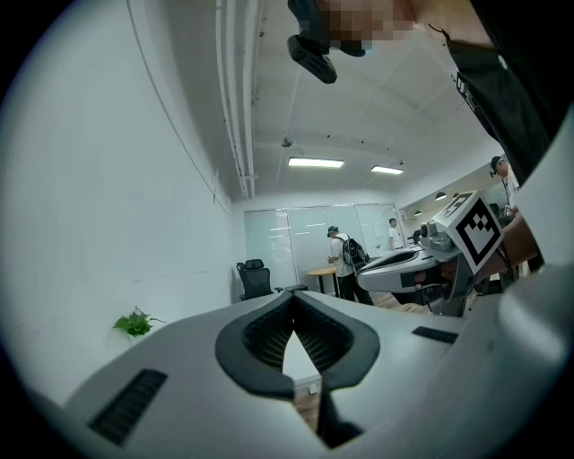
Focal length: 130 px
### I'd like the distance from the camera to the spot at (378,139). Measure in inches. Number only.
115.0

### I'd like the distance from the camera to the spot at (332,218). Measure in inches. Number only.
140.4

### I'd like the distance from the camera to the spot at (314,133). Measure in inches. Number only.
107.5

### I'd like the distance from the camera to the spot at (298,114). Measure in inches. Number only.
80.0

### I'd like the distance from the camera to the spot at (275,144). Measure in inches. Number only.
102.1

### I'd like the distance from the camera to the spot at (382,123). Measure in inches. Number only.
94.9

